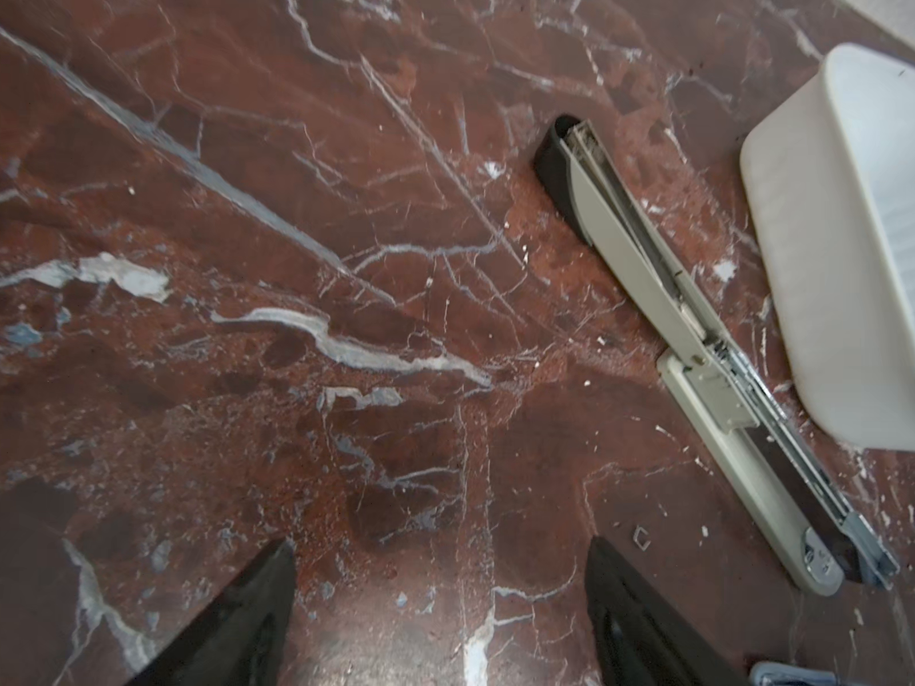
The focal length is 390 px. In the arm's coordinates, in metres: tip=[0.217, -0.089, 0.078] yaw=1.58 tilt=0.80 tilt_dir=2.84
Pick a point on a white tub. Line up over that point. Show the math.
White tub: pixel (884, 244)
Where the gripper would land: (382, 521)
Error right in the image ≈ 0.247 m
Error up in the image ≈ 0.124 m
Image right, in the arm's axes = (cos(yaw), sin(yaw)) = (cos(1.58), sin(1.58)) = (-0.009, 1.000)
Image up, in the arm's axes = (-sin(yaw), cos(yaw)) = (-1.000, -0.009)
Move = error right · image right + error up · image up = 0.247 · (-0.009, 1.000) + 0.124 · (-1.000, -0.009) = (-0.126, 0.246) m
Goal = tip + move = (0.217, -0.089) + (-0.126, 0.246) = (0.091, 0.157) m
Length of the move = √((-0.126)² + 0.246²) = 0.276 m
Lined up already (within 0.02 m)? 0.276 ≥ 0.02, so no
